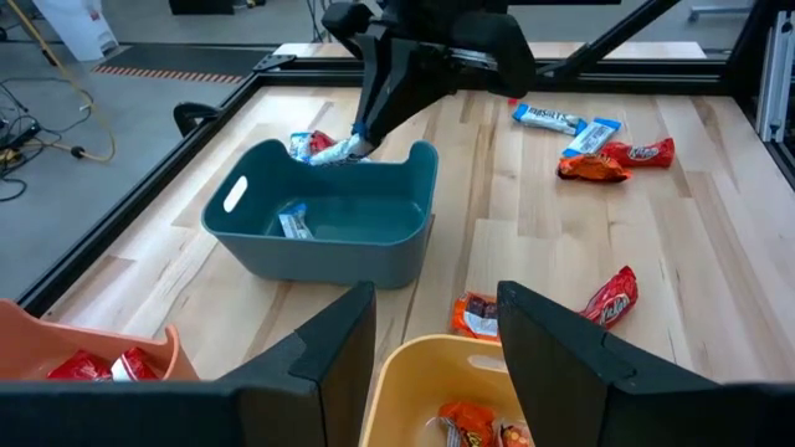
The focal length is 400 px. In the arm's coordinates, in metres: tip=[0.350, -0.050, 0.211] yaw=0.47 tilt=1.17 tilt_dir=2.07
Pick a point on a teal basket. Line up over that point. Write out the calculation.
Teal basket: pixel (368, 199)
Spot straight below the gripper: below the picture
Error right in the picture ≈ -0.061 m
Error up in the picture ≈ 0.284 m
Picture right, in the arm's axes = (cos(yaw), sin(yaw)) = (cos(0.47), sin(0.47)) = (0.892, 0.453)
Picture up, in the arm's axes = (-sin(yaw), cos(yaw)) = (-0.453, 0.892)
Move = error right × picture right + error up × picture up = -0.061 × (0.892, 0.453) + 0.284 × (-0.453, 0.892) = (-0.183, 0.226) m
New position = tip + move = (0.350, -0.050) + (-0.183, 0.226) = (0.167, 0.176) m
Length of the move = √((-0.183)² + 0.226²) = 0.291 m
Lined up before the move (within 0.02 m)? 0.291 ≥ 0.02, so no
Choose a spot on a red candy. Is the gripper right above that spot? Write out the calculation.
Red candy: pixel (614, 299)
Spot straight below the gripper: below the picture
Error right in the picture ≈ 0.148 m
Error up in the picture ≈ 0.129 m
Picture right, in the arm's axes = (cos(yaw), sin(yaw)) = (cos(0.47), sin(0.47)) = (0.892, 0.453)
Picture up, in the arm's axes = (-sin(yaw), cos(yaw)) = (-0.453, 0.892)
Move = error right × picture right + error up × picture up = 0.148 × (0.892, 0.453) + 0.129 × (-0.453, 0.892) = (0.074, 0.182) m
New position = tip + move = (0.350, -0.050) + (0.074, 0.182) = (0.424, 0.132) m
Length of the move = √(0.074² + 0.182²) = 0.196 m
Lined up (within 0.02 m)? 0.196 ≥ 0.02, so no
